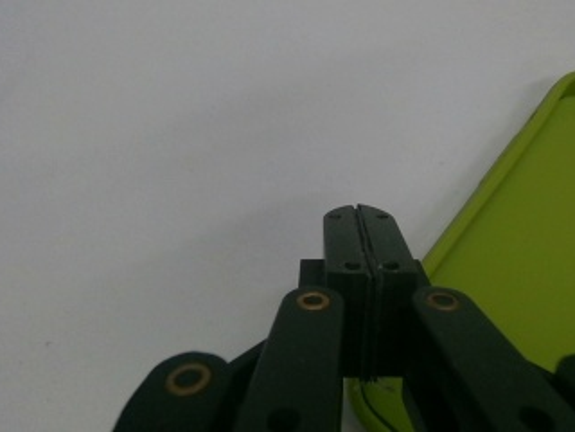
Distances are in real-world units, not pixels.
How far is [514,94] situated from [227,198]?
12.2 centimetres

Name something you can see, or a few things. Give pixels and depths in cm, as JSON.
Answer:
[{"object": "case", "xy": [563, 270], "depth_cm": 12.1}]

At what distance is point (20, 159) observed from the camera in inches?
6.15

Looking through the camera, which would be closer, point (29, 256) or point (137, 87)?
point (29, 256)

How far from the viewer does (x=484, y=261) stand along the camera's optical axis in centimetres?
12.5

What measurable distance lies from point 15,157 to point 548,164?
0.201 metres

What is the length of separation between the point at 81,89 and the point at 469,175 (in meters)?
0.160

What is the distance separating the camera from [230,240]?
0.135 m

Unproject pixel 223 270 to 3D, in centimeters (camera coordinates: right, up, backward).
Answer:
(-2.1, -1.8, -13.1)

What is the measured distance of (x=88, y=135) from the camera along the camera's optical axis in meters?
0.158

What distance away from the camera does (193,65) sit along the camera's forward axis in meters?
0.169

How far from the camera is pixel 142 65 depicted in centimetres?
17.1

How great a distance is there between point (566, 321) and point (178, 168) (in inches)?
5.55

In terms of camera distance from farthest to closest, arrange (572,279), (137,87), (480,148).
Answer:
(137,87), (480,148), (572,279)

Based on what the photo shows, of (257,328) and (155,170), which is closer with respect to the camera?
(257,328)

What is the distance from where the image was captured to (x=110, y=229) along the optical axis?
141mm

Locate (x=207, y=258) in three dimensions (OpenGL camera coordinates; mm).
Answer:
(-27, -14, -133)

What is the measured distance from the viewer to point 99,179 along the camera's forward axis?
14.9 centimetres
